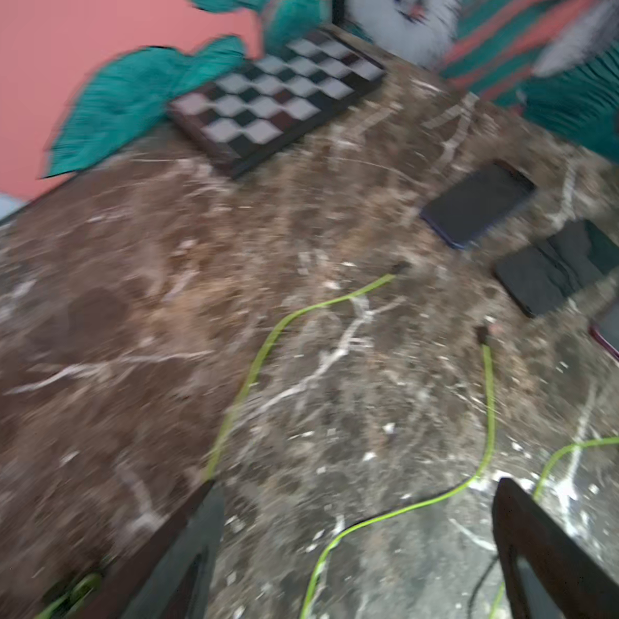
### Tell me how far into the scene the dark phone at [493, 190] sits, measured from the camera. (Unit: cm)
43.5

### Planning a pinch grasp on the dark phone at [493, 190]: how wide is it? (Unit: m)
0.066

